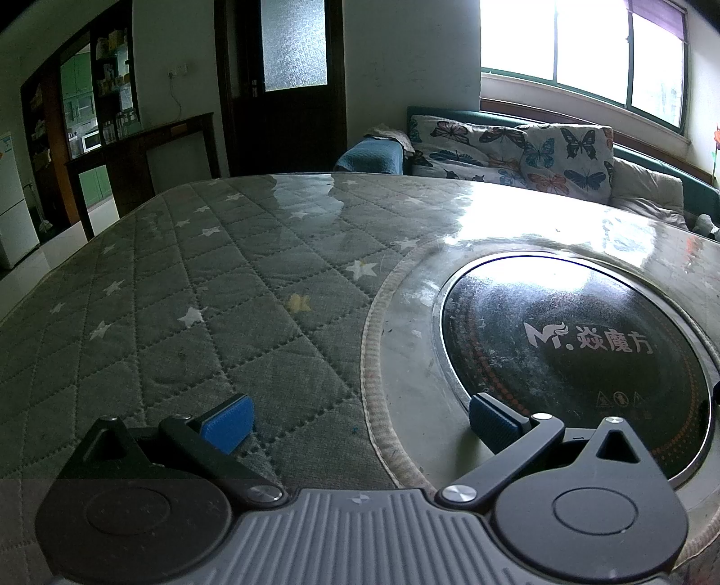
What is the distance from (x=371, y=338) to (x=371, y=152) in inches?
46.80

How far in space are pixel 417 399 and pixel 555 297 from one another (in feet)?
0.490

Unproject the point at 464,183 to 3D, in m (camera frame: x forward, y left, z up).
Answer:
(0.451, -0.151, 0.199)

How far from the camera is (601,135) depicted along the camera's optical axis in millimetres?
1268

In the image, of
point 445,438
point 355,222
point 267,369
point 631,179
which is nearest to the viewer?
point 445,438

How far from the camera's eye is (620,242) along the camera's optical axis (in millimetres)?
313

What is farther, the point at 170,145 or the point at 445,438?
the point at 170,145

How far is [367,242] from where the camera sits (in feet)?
0.951

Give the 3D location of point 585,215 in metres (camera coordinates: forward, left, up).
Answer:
(0.373, -0.310, 0.142)

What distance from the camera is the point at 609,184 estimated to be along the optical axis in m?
1.380

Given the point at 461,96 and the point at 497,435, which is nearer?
the point at 497,435

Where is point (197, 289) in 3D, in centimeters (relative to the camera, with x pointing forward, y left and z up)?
(23.9, 12.7, 2.3)

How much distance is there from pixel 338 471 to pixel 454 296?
14.7cm

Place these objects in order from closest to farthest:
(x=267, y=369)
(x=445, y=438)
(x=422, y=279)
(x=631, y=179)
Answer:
(x=445, y=438)
(x=267, y=369)
(x=422, y=279)
(x=631, y=179)

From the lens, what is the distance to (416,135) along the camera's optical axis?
1552 mm

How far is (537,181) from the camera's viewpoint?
1.443m

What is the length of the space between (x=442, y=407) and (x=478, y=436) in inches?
1.10

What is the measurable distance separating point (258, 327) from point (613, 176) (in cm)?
203.9

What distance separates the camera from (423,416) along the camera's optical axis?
153 millimetres

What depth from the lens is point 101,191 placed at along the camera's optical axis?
2.799 metres

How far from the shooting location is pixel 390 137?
56.79 inches

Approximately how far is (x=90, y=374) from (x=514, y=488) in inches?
9.37

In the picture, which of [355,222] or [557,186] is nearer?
[355,222]
